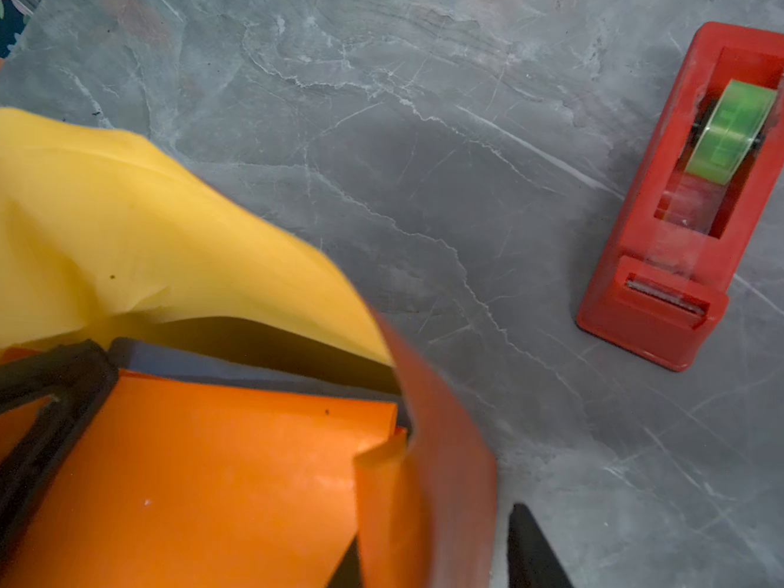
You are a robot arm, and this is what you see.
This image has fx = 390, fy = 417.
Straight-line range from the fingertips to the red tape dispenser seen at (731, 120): 195 mm.
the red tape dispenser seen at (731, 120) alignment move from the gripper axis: Right 127 mm; up 77 mm.
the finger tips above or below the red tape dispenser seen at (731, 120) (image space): Below.
